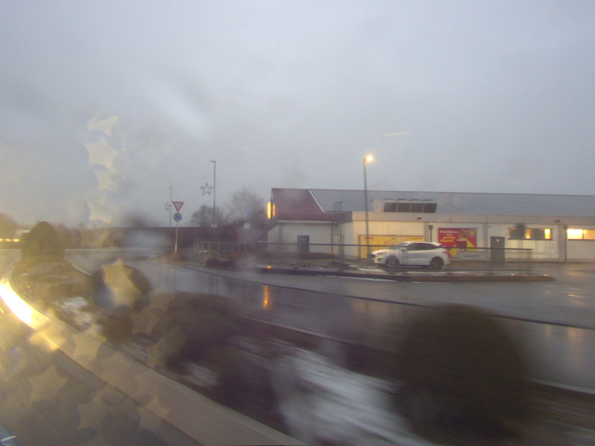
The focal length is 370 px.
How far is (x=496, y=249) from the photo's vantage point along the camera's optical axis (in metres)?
14.9

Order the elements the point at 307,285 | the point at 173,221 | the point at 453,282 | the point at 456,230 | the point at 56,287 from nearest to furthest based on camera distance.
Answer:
the point at 56,287 → the point at 307,285 → the point at 453,282 → the point at 173,221 → the point at 456,230

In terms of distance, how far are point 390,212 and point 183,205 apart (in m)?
18.2

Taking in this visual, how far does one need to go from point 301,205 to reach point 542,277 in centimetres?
2932

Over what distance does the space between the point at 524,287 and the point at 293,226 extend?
2544 cm

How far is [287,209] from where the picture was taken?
131ft

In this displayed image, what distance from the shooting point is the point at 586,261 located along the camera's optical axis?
34.3 m

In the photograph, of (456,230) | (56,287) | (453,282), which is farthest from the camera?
(456,230)

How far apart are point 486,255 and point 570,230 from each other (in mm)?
25344

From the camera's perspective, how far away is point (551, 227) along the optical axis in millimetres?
34011

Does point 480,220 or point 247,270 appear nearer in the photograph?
point 247,270

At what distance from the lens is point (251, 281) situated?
519 inches

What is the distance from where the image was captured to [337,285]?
12.1m

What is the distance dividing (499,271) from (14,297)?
15495mm

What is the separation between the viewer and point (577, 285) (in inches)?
539

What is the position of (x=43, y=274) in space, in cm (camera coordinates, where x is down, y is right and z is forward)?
(135, -689, 962)

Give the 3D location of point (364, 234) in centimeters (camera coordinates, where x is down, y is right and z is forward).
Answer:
(96, 566, 3190)

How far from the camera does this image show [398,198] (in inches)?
1323

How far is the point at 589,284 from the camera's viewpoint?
13.8 metres

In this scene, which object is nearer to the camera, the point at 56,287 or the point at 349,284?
the point at 56,287

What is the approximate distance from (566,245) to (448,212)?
10780 mm

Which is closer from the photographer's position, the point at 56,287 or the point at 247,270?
the point at 56,287

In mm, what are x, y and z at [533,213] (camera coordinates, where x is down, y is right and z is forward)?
(-824, 20421, 33711)
